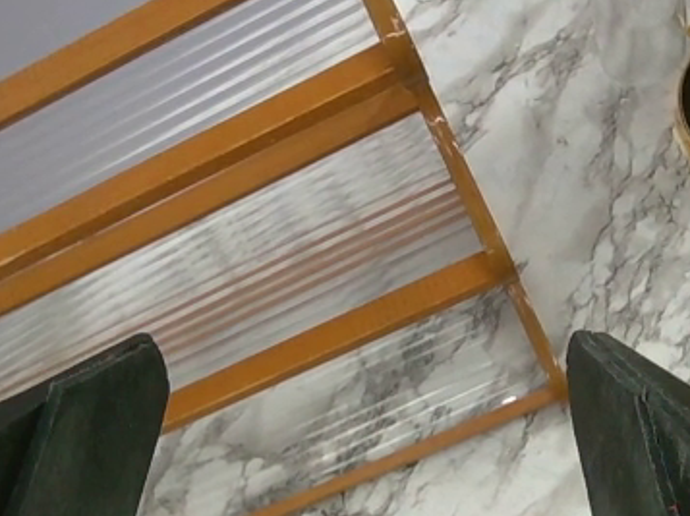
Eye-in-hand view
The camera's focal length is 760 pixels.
Guess how far point <648, 62> is from the lens. Measure in cm. Roughly is fine. -> 47 cm.
Point <227, 178> or point <209, 6>: which one is nearer the camera? -> Point <209, 6>.
If I'm looking through this camera, how far away is point <180, 346>? Measure in cm. Roughly is fine. -> 64 cm.
From point <209, 6>, how far is point <227, 178>? Measure in cm. Roughly is fine. -> 15 cm.
What depth does the camera see point <517, 161> at? Measure in cm. Roughly is fine. -> 59 cm.
